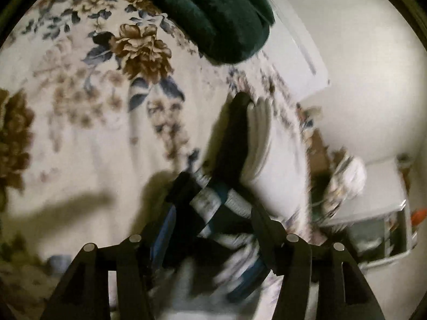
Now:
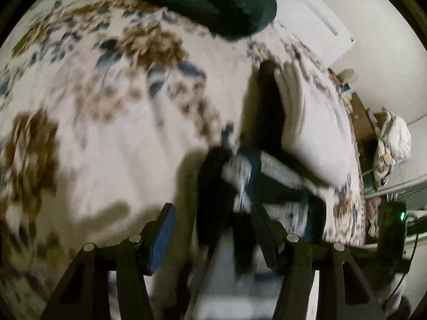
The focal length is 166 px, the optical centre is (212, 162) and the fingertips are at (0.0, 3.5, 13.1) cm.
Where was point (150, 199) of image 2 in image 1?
[114, 215]
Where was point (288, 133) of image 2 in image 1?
[250, 167]
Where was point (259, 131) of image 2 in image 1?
[221, 161]
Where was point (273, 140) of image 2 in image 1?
[232, 172]
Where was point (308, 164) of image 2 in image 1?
[261, 198]
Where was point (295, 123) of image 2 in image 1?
[258, 159]
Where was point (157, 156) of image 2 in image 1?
[127, 173]
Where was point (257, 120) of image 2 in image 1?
[221, 150]
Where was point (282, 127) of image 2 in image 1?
[244, 160]
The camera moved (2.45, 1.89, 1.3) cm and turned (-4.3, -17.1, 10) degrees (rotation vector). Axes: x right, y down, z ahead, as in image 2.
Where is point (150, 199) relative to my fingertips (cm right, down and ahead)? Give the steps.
Match in image 1: (114, 215)
Lens distortion: too large to triangulate
Depth by eye ~ 18.5 cm
Right of the camera ~ -7.4 cm
Down from the camera ~ 4.4 cm
From the fingertips = (right, down, depth) - fingertips = (-7.4, 4.4, 18.5) - (0.0, 3.5, 13.1) = (-7.4, 0.9, 5.4) cm
If I closed now, would that point be between the fingertips? no
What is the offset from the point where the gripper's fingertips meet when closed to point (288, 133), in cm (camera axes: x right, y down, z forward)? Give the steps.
Match in image 1: (250, 167)
Lens distortion: too large to triangulate
Depth by eye ~ 24.1 cm
Right of the camera ~ 12.2 cm
Down from the camera ~ -4.6 cm
From the fingertips = (right, down, depth) - fingertips = (12.2, -4.6, 24.1) - (0.0, 3.5, 13.1) = (12.2, -8.1, 11.0) cm
If I closed now, would that point be between the fingertips? no
